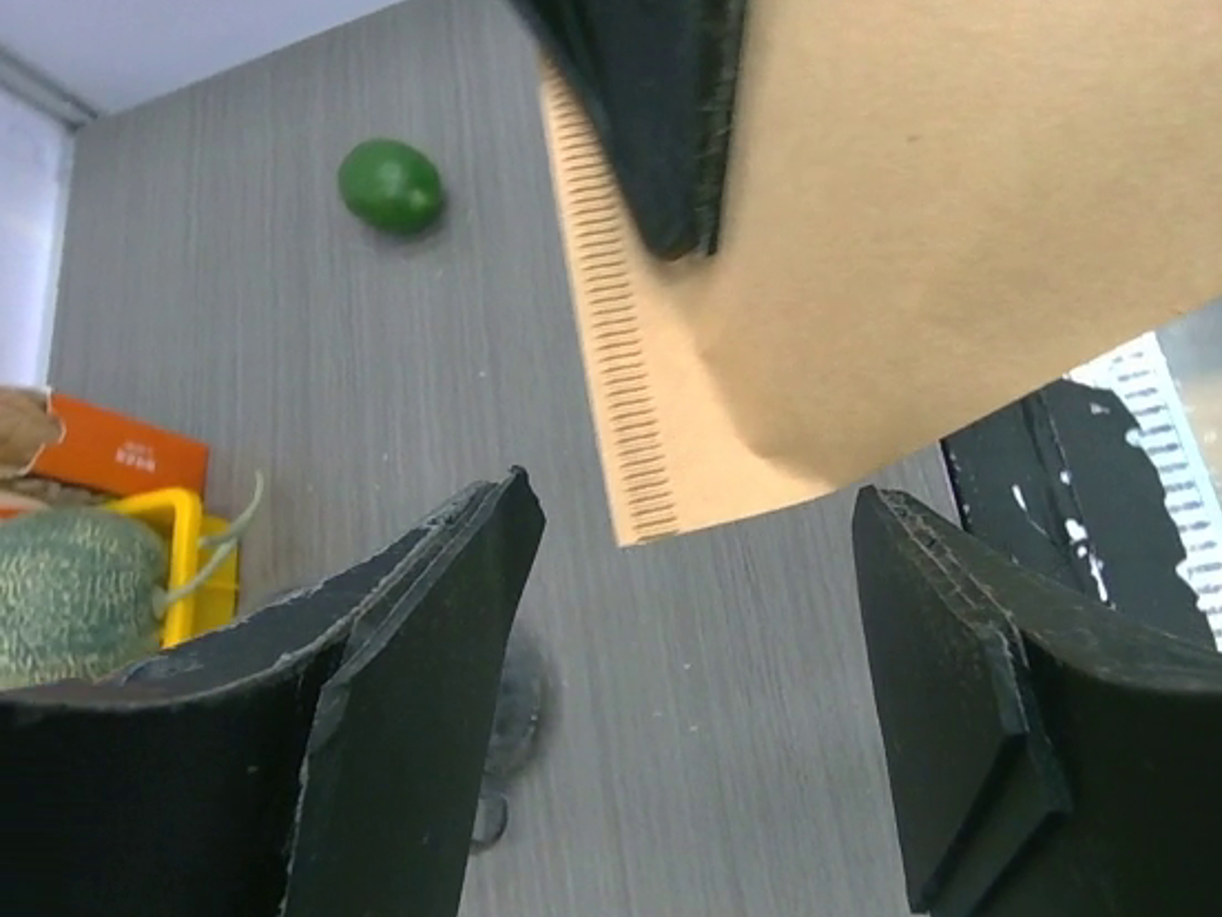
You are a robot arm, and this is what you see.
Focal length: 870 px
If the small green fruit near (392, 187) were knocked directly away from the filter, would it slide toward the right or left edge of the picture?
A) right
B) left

B) left

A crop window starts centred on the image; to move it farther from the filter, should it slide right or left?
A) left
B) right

A) left

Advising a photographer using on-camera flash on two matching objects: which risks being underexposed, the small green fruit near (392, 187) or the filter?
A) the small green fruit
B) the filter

A) the small green fruit

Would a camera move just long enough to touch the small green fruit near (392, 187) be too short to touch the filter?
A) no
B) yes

A) no

